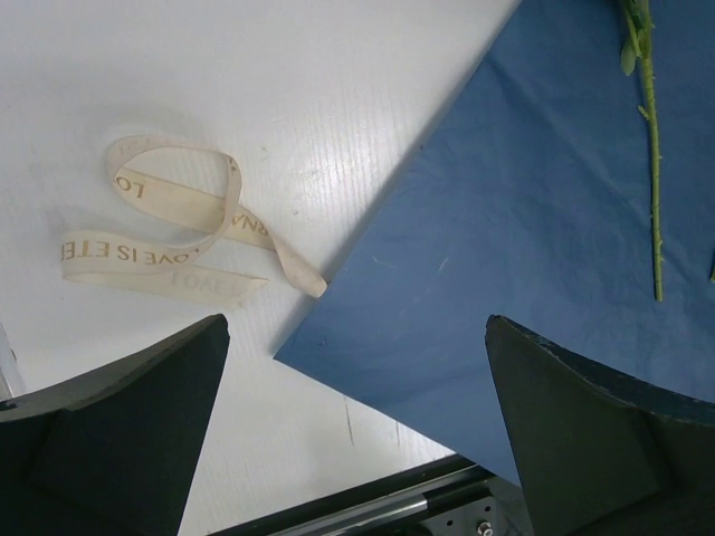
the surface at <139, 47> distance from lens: 10 in
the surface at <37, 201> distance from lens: 10 in
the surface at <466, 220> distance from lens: 13 in
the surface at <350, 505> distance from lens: 15 in
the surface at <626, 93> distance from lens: 14 in
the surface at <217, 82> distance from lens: 10 in
